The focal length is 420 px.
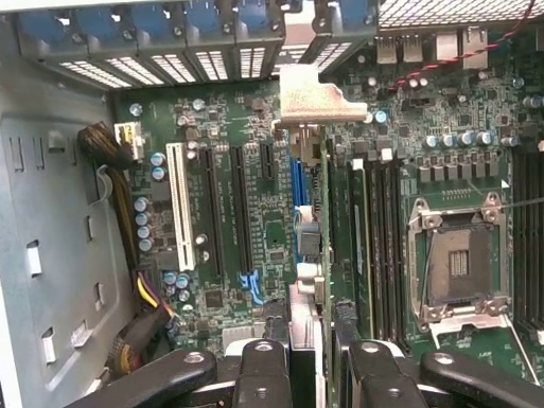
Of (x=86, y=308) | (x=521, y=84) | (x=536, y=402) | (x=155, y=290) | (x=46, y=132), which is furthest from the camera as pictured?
(x=521, y=84)

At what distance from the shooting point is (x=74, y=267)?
210 millimetres

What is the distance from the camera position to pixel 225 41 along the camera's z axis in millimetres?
175

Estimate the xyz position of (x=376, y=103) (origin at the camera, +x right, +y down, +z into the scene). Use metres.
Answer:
(0.074, -0.071, 0.289)

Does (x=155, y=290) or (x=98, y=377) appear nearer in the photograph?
(x=98, y=377)

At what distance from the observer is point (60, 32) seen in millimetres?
165

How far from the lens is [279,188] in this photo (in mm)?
293

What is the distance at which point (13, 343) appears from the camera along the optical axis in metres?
0.152

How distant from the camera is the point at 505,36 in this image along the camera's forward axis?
27.0 cm

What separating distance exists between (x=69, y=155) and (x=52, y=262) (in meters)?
0.058

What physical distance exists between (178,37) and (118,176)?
0.118 m

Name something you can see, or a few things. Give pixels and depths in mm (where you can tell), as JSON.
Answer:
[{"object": "CPU socket", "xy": [461, 258], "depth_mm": 307}, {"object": "gpu", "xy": [311, 220]}]

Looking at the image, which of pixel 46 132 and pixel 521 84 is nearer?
pixel 46 132

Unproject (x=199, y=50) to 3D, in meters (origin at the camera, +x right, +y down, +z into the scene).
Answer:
(-0.032, -0.068, 0.182)

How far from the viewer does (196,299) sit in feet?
0.987

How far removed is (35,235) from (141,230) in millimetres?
111

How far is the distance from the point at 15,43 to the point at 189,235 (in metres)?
0.149

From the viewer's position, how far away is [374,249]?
298 millimetres
